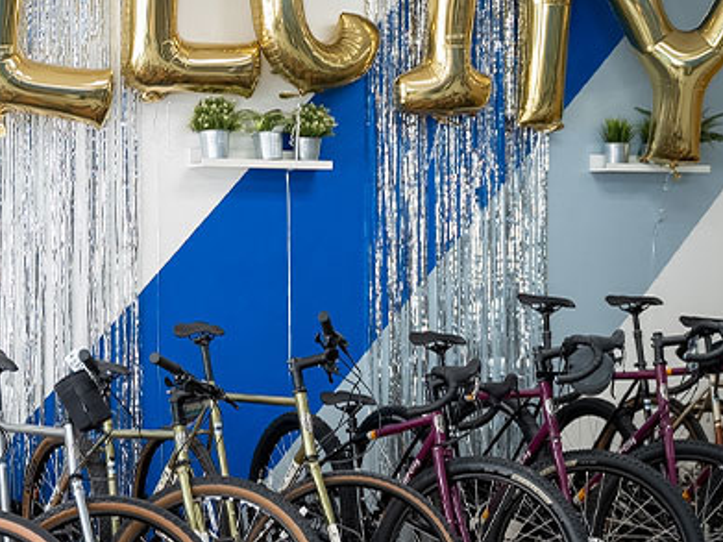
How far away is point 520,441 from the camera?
19.4 feet

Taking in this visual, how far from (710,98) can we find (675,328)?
0.92 m

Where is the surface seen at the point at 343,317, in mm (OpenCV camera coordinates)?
(-65, 162, 5572)

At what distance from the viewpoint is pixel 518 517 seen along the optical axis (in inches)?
177

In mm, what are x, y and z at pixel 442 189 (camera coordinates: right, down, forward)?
(292, -293, 5777)

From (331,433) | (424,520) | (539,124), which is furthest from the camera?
(539,124)

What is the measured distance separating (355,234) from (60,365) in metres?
1.18

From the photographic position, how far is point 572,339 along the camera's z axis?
4811mm

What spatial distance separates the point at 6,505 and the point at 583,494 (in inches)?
63.6

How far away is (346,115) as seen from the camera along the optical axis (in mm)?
5567

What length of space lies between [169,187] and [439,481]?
4.95 ft

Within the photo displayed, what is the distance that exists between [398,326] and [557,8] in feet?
4.19

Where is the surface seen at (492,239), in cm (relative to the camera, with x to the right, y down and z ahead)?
(48, -11, 588)

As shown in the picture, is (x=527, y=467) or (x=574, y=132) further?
(x=574, y=132)

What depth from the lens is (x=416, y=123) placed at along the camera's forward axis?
571 cm

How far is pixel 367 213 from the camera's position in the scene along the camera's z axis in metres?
5.62

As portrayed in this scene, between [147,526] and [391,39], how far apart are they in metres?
2.35

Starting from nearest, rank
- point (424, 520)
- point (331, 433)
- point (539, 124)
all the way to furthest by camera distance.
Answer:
point (424, 520), point (331, 433), point (539, 124)

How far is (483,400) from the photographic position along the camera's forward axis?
4723 millimetres

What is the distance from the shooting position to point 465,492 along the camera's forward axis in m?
4.41

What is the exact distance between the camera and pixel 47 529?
3825mm

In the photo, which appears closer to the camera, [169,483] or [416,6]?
[169,483]

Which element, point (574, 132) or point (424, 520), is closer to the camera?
point (424, 520)
